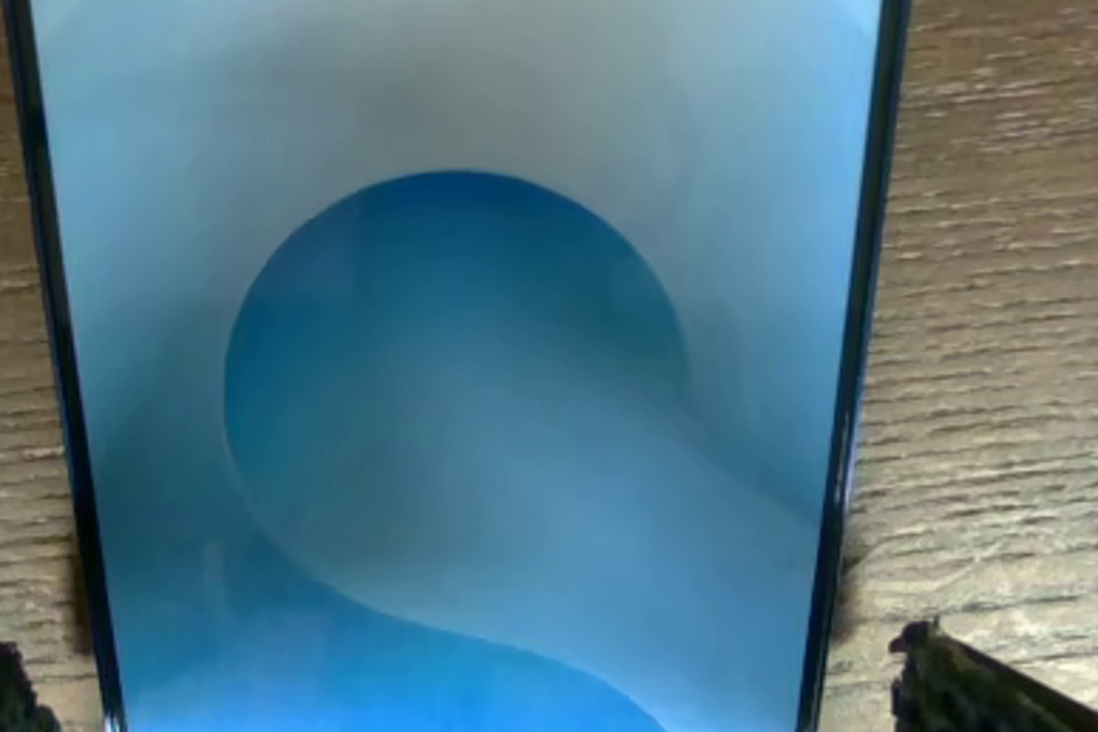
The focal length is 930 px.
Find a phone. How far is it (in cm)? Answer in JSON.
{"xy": [455, 106], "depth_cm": 8.2}
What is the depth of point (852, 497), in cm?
9.9
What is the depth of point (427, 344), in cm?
8.8
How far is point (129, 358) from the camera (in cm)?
8.9
